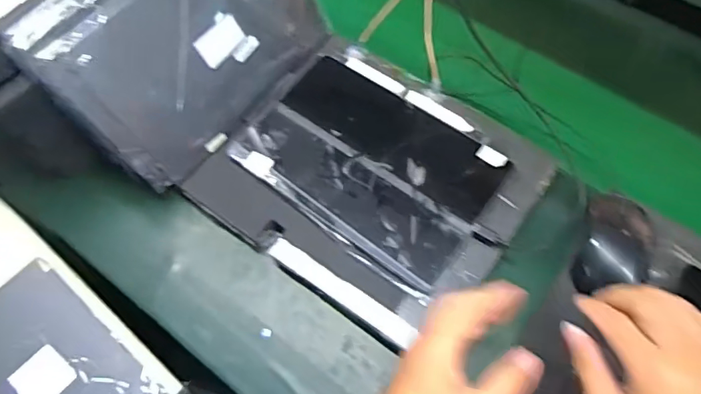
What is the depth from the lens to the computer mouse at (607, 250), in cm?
48.7
